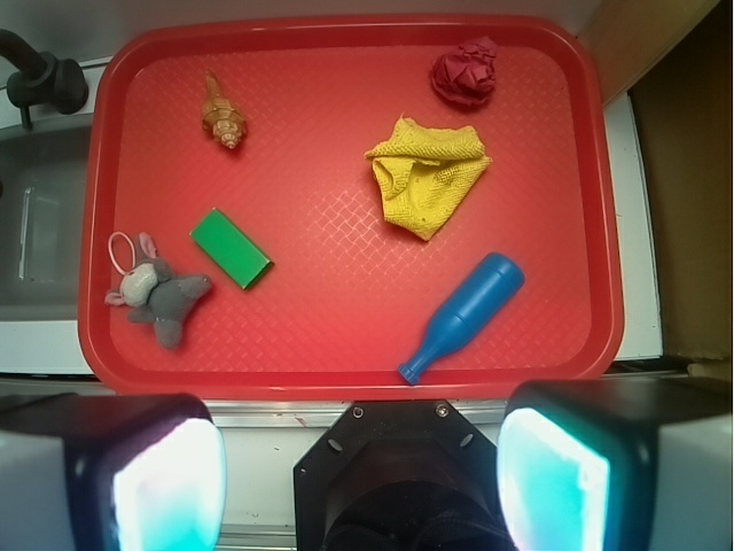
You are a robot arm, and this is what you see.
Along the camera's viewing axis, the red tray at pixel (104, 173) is 30.2 centimetres out.
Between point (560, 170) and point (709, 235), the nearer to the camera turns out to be point (709, 235).
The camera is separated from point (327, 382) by 27.9 centimetres.
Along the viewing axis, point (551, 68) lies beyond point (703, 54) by 8.7 centimetres.
